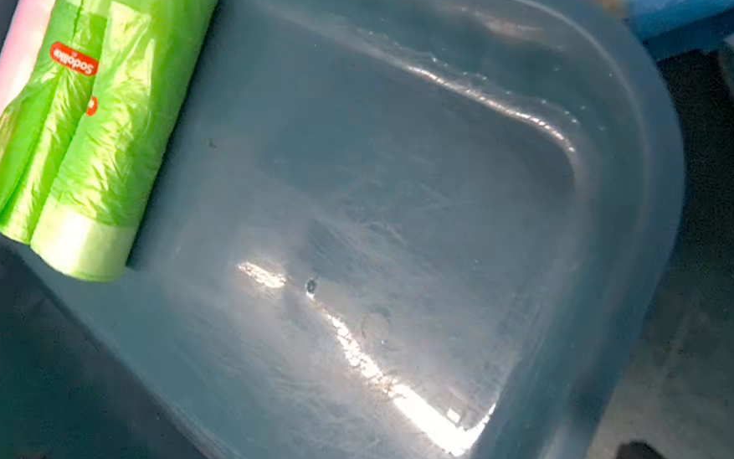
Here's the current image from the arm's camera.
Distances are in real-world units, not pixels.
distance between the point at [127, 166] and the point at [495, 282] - 174 mm.
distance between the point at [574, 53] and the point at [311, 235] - 136 mm.
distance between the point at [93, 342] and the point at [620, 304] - 276 mm.
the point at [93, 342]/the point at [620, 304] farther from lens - The point at [93, 342].
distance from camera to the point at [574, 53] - 155 mm.
